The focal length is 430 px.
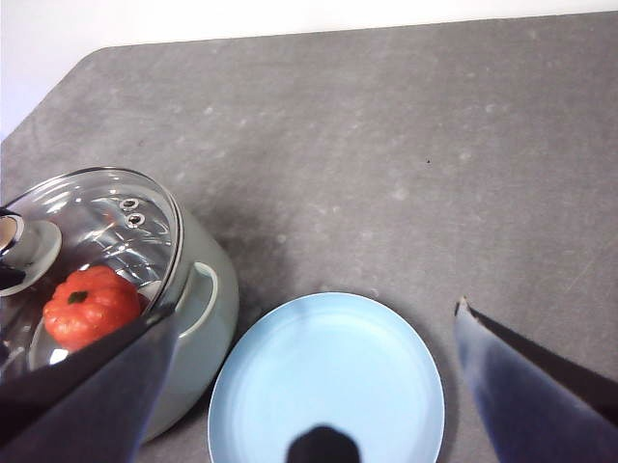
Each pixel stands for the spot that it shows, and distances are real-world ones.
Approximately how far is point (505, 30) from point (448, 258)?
0.38 m

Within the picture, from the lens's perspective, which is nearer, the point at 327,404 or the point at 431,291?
the point at 327,404

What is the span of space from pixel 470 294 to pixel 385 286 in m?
0.08

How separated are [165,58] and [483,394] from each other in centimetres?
88.0

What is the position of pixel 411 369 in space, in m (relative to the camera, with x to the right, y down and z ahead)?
(0.079, 0.117, 0.365)

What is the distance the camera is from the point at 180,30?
33.07 inches

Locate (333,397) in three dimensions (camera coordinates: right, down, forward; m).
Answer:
(0.014, 0.144, 0.374)

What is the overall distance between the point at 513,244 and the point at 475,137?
0.15 meters

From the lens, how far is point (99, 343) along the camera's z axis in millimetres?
85

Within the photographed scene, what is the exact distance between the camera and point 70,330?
36.6 centimetres

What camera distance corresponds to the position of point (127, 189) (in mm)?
418

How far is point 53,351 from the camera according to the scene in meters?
0.41

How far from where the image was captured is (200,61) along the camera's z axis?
0.79 metres

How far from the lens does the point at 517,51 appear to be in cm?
57.8

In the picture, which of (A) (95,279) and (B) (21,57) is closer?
(A) (95,279)

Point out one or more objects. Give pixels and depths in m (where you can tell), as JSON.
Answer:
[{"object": "glass lid", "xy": [107, 242]}, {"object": "steamer", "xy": [193, 338], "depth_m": 0.322}, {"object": "pumpkin", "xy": [91, 307], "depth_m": 0.375}, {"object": "plate", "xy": [327, 381]}]

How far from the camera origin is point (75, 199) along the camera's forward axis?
0.43 meters

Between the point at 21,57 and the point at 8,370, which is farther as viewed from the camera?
the point at 21,57
